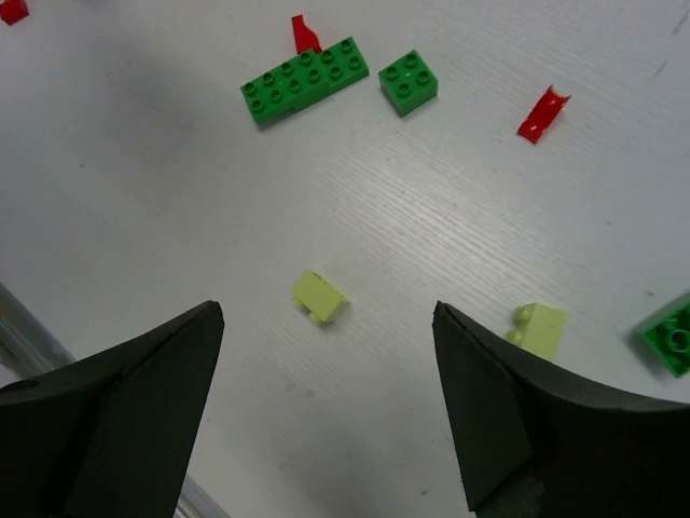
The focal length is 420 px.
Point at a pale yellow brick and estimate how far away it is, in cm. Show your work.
Position in the image: (320, 298)
Opposite edges: (307, 310), (331, 283)
Apparent span = sqrt((331 - 307)^2 + (310 - 283)^2) = 36 px
Physical span ≈ 2.4 cm
Distance from the camera = focal length * physical span / apparent span = 420 * 2.4 / 36 = 28.0 cm
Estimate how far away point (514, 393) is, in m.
0.079
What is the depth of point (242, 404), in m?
0.312
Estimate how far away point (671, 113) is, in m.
0.283
